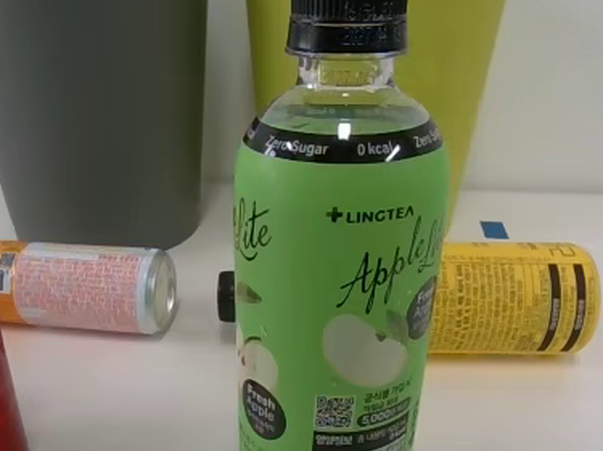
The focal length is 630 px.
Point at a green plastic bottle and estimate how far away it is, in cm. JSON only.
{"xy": [341, 212], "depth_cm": 15.9}
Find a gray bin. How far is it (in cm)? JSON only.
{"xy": [86, 81], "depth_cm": 40.9}
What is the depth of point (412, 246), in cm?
16.7
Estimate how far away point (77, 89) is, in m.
0.411
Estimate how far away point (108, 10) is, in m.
0.387
